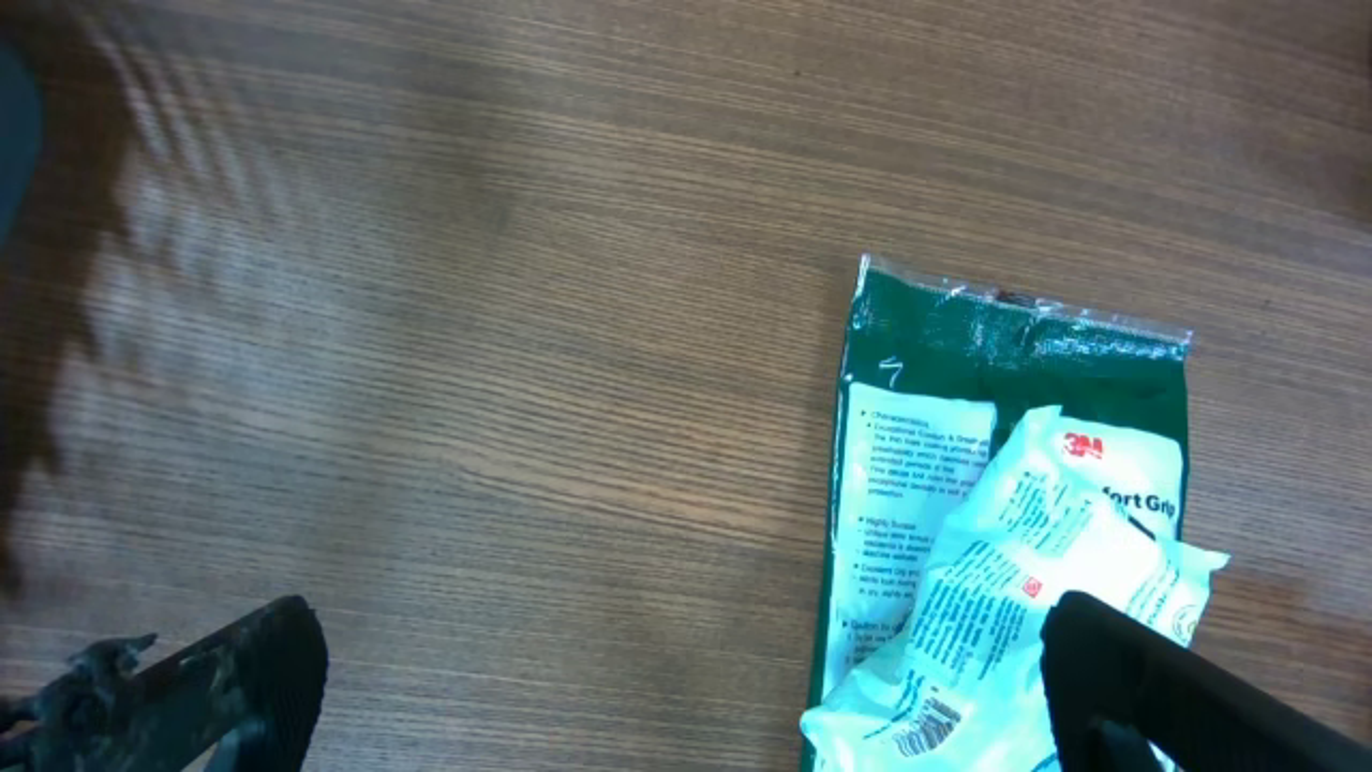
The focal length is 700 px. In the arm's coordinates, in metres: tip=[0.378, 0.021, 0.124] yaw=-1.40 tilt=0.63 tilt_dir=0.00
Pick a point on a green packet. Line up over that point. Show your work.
Green packet: pixel (965, 352)
Spot straight below the gripper: (633, 559)
Error right in the image ≈ 0.117 m
Error up in the image ≈ 0.073 m
Image right, in the arm's axes = (cos(yaw), sin(yaw)) = (cos(-1.40), sin(-1.40)) = (0.170, -0.985)
Image up, in the arm's axes = (-sin(yaw), cos(yaw)) = (0.985, 0.170)
Move = error right * image right + error up * image up = 0.117 * (0.170, -0.985) + 0.073 * (0.985, 0.170) = (0.092, -0.103) m
New position = tip + move = (0.378, 0.021) + (0.092, -0.103) = (0.470, -0.082) m
Length of the move = sqrt(0.092^2 + (-0.103)^2) = 0.138 m
Already lined up (within 0.02 m)? 0.138 >= 0.02, so no
